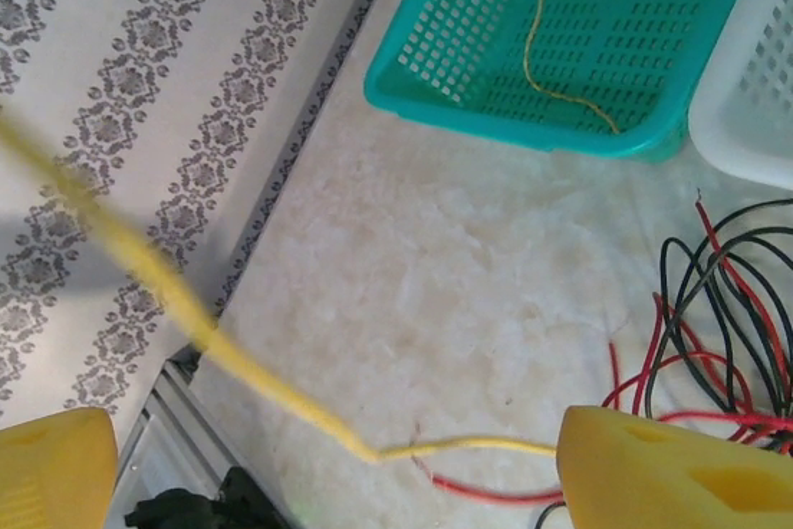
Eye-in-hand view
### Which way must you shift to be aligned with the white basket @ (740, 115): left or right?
right

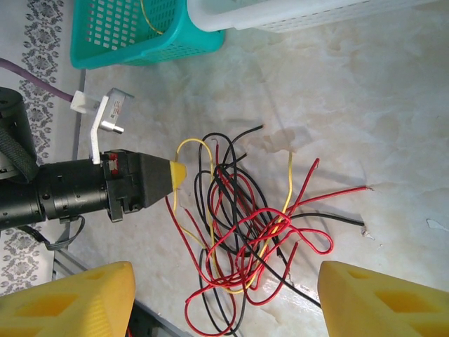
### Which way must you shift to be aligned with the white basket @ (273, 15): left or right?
right

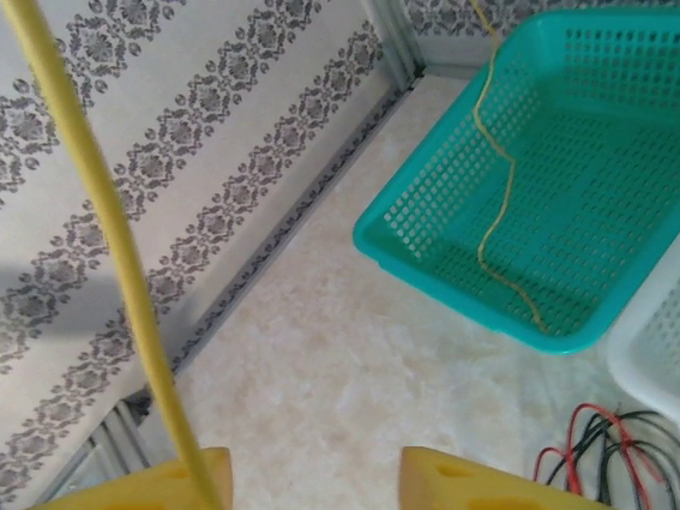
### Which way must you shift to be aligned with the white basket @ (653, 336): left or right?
right

